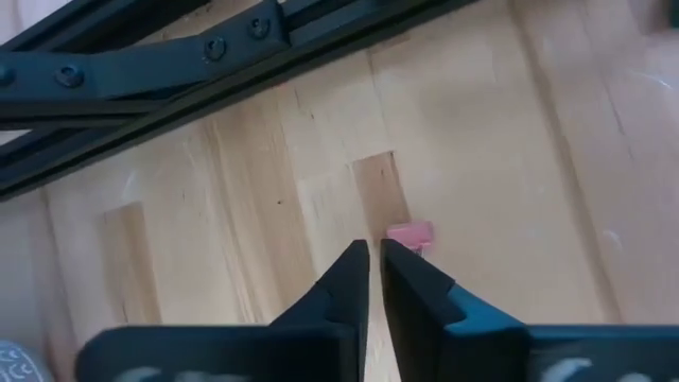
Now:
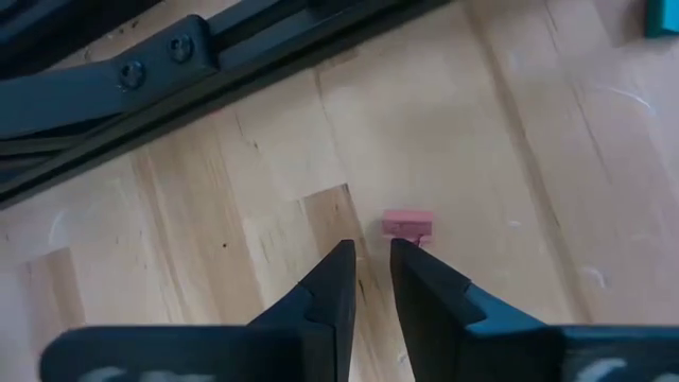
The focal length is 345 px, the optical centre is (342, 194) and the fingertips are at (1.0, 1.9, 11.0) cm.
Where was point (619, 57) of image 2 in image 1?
[646, 44]
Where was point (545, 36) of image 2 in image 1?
[578, 23]
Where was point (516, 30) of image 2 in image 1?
[551, 16]
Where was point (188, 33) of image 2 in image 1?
[266, 13]
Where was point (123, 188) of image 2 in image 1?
[191, 150]
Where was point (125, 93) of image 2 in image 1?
[208, 64]
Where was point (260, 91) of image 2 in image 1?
[318, 68]
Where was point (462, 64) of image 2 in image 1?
[501, 49]
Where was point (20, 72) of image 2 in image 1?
[109, 48]
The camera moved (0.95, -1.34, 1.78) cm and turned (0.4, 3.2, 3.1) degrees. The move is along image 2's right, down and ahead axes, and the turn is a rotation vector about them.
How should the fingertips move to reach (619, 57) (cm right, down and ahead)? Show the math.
Same point in image 1: (646, 44)
Lens distortion: small, but the shift is too small to rely on once the turn is undone
Estimated depth ≈ 9.9 cm
Right of the camera = (x − centre x) × depth ÷ focal length = (619 − 342) × 9.9 ÷ 345 = 7.9 cm
Down from the camera = (y − centre y) × depth ÷ focal length = (57 − 194) × 9.9 ÷ 345 = -3.9 cm
From the fingertips = (right, down, depth) − fingertips = (7.9, -3.9, 9.9) − (1.0, 1.9, 11.0) = (6.9, -5.8, -1.1) cm
Would closing now pinch that exact spot? no
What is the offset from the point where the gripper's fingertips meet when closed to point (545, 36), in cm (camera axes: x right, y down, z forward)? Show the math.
Same point in image 1: (578, 23)
Lens distortion: small
Corrected for the turn = (578, 23) rotated by (-0.4, -3.2, -3.1) degrees = (541, 20)
Shift in y = 20 − 36 = -16 px
Pixels from centre = 20 − 194 = -174 px
Depth = (focal length × move down − pixels from centre × move ahead) ÷ shift = (345 × (-1.34) − (-174) × 1.78) ÷ (-16) = (-462.3 − (-309.72)) ÷ (-16) = -152.58 ÷ (-16) = 9.5 cm
Right of the camera = (x − centre x) × depth ÷ focal length = (545 − 342) × 9.5 ÷ 345 = 5.6 cm
Down from the camera = (y − centre y) × depth ÷ focal length = (36 − 194) × 9.5 ÷ 345 = -4.4 cm
From the fingertips = (right, down, depth) − fingertips = (5.6, -4.4, 9.5) − (1.0, 1.9, 11.0) = (4.6, -6.3, -1.5) cm
Would closing now pinch that exact spot? no
